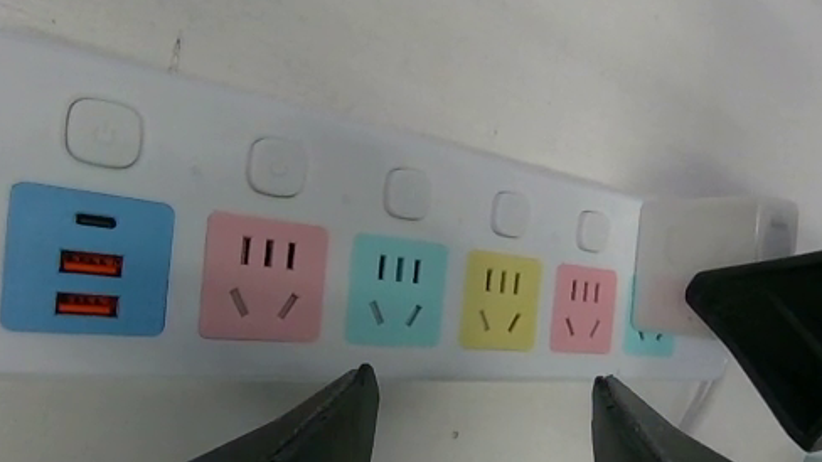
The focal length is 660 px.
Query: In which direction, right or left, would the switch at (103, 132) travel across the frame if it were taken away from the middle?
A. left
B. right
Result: A. left
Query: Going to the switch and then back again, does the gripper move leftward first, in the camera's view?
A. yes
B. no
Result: A. yes
